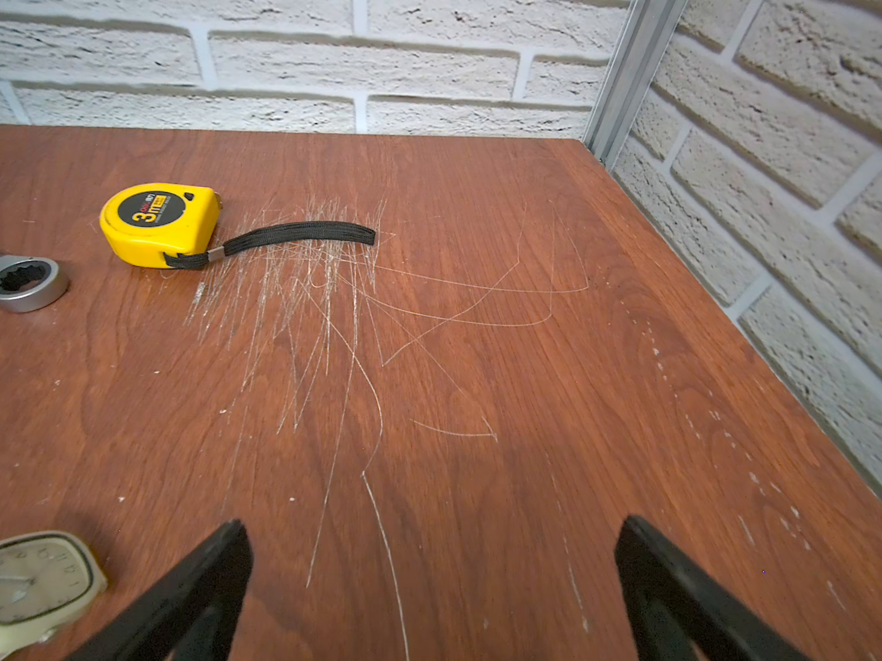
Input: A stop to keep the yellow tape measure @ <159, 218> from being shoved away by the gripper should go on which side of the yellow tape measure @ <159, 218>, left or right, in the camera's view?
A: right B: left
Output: B
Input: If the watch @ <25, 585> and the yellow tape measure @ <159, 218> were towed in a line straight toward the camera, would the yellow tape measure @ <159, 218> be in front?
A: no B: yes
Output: A
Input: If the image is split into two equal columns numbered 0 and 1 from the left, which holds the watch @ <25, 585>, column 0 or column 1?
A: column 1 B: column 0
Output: B
